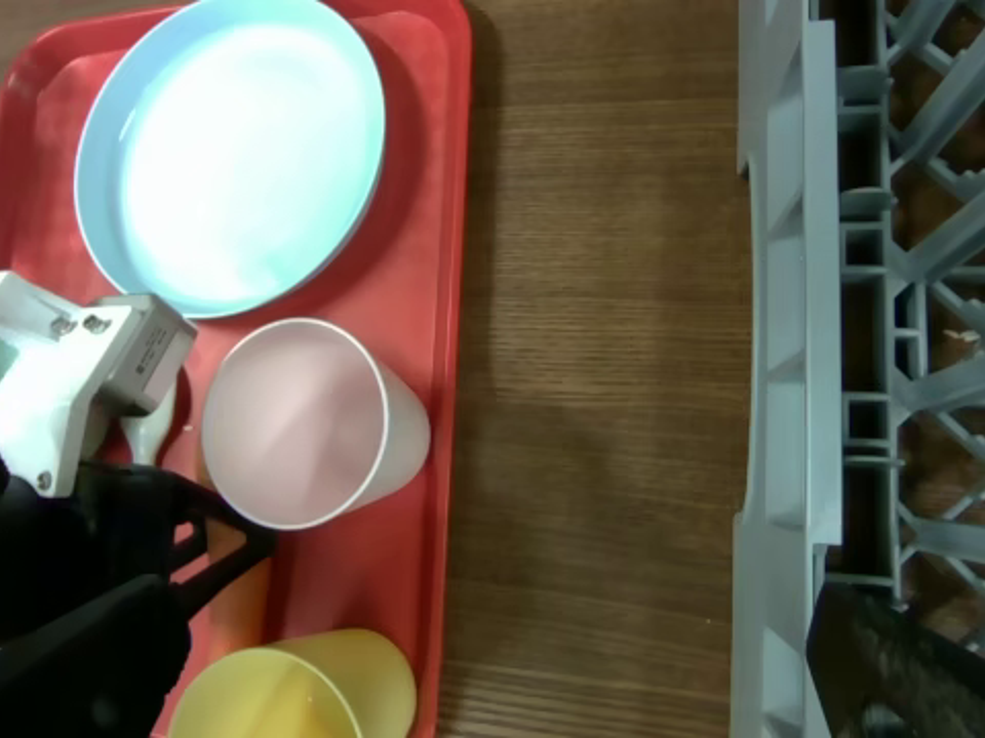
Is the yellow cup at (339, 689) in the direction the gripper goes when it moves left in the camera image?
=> yes
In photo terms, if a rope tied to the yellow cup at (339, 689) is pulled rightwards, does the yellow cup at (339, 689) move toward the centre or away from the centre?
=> toward the centre
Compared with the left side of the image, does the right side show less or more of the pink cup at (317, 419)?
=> less
